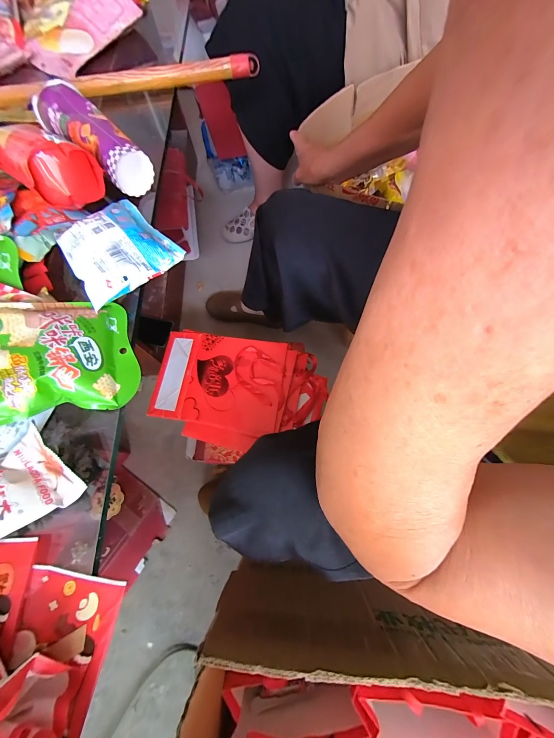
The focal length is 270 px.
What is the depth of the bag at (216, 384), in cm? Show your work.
Endpoints: (159, 370), (284, 393)
Real span ≈ 26.2 cm
Span in pixels = √((284 − 159)² + (393 − 370)²) = 127 px
Depth = focal length × real span ÷ span in pixels = 270 × 26.2 ÷ 127 = 55.7 cm
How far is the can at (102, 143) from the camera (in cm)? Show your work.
Endpoints: (39, 90), (150, 190)
Real span ≈ 20.6 cm
Span in pixels = √((150 − 39)² + (190 − 90)²) = 149 px
Depth = focal length × real span ÷ span in pixels = 270 × 20.6 ÷ 149 = 37.3 cm
